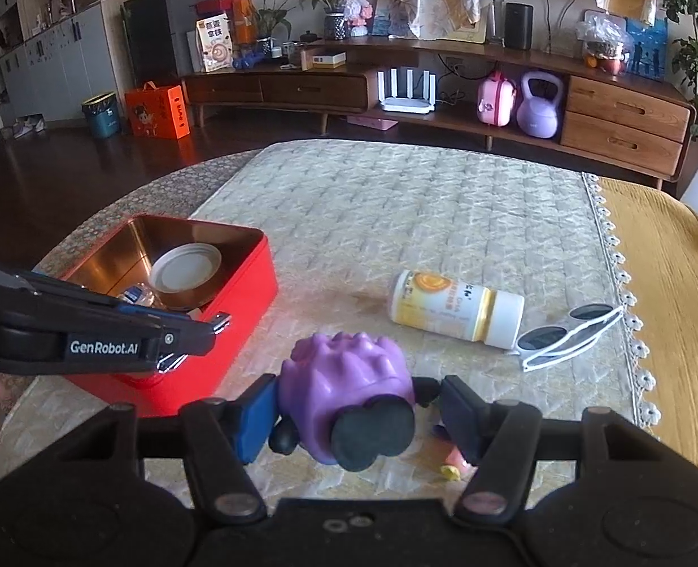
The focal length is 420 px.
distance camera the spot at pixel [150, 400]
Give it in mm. around 255 millimeters
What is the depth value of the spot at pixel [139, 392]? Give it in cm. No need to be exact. around 25 centimeters
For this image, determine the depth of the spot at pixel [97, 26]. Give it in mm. around 2083 millimeters
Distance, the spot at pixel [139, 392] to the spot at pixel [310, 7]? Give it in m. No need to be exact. around 2.15 meters
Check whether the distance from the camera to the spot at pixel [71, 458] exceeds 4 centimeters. yes
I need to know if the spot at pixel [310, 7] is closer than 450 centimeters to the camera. yes
